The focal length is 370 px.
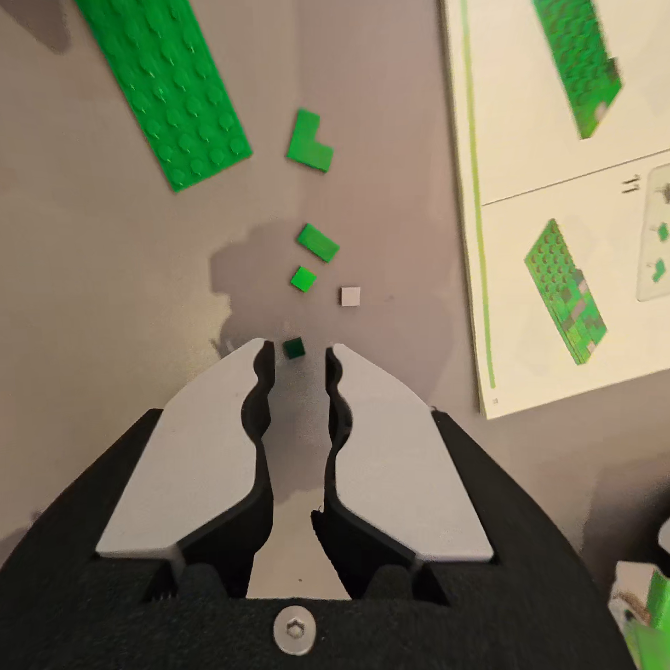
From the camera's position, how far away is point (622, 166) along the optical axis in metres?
0.16

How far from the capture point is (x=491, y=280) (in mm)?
169

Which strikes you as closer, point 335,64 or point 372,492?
point 372,492

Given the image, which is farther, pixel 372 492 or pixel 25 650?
pixel 372 492

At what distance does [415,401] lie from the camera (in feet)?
0.32

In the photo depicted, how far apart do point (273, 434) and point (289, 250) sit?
3.42 inches

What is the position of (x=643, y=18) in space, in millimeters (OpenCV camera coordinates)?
(103, -106, 150)

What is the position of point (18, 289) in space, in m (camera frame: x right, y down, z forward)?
(-0.129, -0.018, 0.141)

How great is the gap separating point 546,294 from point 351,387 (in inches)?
4.65

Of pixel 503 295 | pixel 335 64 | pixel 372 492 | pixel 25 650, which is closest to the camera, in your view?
pixel 25 650

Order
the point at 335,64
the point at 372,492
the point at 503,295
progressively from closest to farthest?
the point at 372,492, the point at 335,64, the point at 503,295

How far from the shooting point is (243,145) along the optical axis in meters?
0.14

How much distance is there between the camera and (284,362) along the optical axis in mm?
168

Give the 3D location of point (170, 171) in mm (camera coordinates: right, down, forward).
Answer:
(-61, -59, 138)

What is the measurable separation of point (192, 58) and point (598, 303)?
18.9 centimetres

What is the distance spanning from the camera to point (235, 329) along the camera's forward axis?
16.0cm

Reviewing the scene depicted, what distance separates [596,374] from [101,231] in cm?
22.9

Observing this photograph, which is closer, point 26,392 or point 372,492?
point 372,492

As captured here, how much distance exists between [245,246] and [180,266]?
0.03 metres

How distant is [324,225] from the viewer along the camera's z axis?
15.4cm

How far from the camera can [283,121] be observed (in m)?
0.14

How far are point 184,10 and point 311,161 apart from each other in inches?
2.29

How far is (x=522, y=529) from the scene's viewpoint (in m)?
0.07
